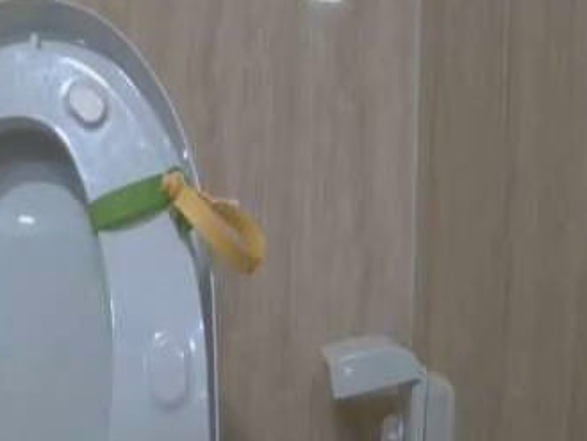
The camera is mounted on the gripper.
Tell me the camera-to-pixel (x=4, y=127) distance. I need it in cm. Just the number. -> 52.4
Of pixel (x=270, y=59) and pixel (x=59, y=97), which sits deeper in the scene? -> pixel (x=270, y=59)
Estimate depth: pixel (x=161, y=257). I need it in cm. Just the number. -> 49.4
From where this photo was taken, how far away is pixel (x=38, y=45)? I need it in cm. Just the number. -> 56.4
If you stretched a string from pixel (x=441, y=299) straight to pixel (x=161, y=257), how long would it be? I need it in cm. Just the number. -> 44.5
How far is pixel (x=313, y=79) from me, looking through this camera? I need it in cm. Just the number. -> 84.7
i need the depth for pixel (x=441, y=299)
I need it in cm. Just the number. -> 80.0
